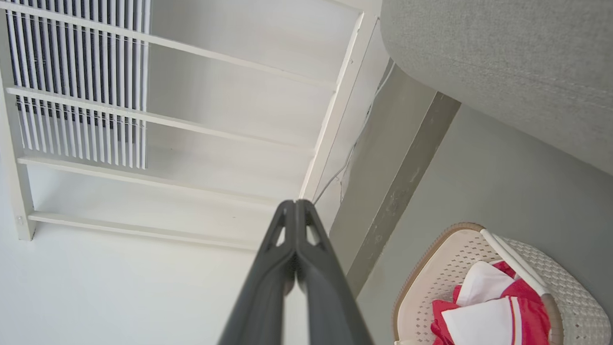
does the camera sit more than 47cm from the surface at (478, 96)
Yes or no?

no

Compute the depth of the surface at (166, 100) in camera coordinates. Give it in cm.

93.6

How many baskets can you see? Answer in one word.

One

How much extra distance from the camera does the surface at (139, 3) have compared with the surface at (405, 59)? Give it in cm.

25.5

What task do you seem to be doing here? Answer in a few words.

Handling laundry in a basket

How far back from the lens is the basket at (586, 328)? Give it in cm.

30.9

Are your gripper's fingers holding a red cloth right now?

No, your gripper's fingers aren't holding anything.

